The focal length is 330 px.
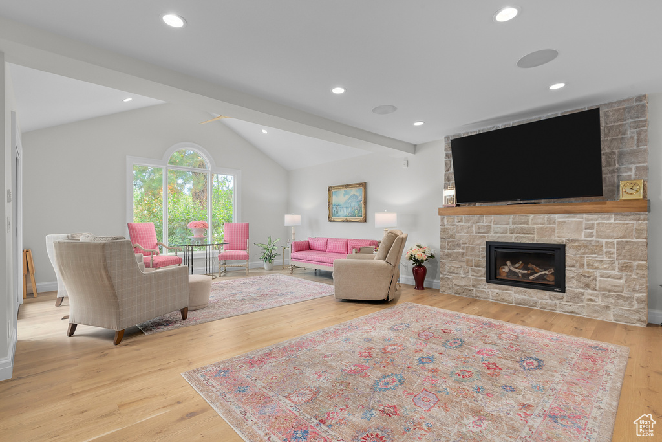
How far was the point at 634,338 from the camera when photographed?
308 centimetres

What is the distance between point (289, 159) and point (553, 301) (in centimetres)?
607

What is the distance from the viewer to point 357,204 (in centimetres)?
690

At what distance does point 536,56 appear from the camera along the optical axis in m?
2.75

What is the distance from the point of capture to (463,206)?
4957 mm

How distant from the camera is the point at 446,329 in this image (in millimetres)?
3303

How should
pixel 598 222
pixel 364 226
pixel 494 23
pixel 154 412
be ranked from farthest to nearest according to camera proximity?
pixel 364 226, pixel 598 222, pixel 494 23, pixel 154 412

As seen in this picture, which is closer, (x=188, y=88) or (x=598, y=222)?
(x=188, y=88)

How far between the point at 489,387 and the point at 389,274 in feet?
7.23

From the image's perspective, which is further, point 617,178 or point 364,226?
point 364,226

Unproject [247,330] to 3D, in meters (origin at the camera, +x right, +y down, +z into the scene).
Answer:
(-0.83, 1.10, 3.29)

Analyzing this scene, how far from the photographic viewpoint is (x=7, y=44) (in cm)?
228

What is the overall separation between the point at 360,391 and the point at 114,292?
2267 mm

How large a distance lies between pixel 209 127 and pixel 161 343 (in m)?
5.42

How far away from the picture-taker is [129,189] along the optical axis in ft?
20.0

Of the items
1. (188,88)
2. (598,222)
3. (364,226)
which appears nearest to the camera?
(188,88)

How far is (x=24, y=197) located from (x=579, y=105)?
784 cm

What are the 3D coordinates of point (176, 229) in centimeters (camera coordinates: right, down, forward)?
(-323, 18, 684)

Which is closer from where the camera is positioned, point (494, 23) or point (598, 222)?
point (494, 23)

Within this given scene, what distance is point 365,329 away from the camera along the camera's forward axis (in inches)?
130

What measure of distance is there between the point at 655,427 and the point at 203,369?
274 cm

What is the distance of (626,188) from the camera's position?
357 centimetres

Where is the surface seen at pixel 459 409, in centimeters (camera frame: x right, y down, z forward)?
(74, 109, 188)
